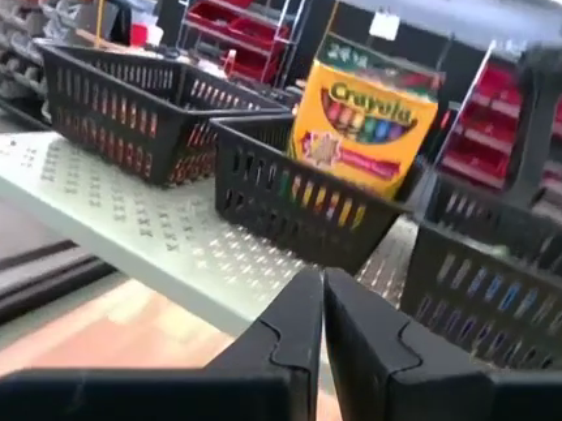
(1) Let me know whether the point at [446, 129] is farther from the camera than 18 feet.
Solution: No
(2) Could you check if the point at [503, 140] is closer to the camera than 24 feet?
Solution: Yes
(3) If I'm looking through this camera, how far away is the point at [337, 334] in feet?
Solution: ~0.3 feet
